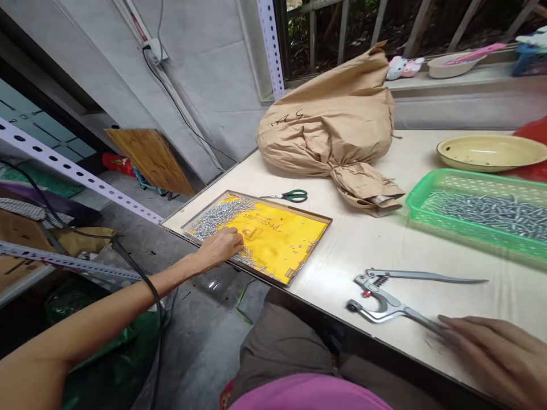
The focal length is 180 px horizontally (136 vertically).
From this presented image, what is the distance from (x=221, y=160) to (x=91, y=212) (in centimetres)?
153.5

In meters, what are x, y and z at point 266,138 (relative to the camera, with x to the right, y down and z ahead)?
(-0.023, -0.257, 0.526)

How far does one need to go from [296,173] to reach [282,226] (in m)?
0.247

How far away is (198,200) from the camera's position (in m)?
0.577

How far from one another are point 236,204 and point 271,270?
0.258 meters

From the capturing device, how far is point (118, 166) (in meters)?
2.127

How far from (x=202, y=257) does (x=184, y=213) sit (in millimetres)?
305

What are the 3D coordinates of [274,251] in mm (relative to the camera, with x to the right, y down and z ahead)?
(1, 137, 399)

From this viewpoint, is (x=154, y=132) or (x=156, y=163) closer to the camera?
(x=154, y=132)

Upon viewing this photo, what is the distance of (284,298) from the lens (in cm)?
42.3

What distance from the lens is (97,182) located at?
34.3cm

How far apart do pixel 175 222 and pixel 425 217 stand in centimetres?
61.6

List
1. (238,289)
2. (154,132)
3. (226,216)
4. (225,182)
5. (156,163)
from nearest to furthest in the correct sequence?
(226,216) < (225,182) < (154,132) < (238,289) < (156,163)

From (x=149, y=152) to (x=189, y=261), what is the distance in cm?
114.1

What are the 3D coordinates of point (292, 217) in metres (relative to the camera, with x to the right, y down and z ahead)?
(0.044, 0.041, 0.465)

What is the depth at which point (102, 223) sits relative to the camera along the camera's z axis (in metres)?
1.707

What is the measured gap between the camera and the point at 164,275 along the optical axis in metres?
0.256

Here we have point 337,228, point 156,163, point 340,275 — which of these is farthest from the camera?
point 156,163

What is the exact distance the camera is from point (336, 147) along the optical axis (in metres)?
0.475

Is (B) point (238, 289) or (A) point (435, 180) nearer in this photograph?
(A) point (435, 180)

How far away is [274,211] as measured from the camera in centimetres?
48.5

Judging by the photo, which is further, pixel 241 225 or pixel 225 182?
pixel 225 182

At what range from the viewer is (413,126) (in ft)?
2.205
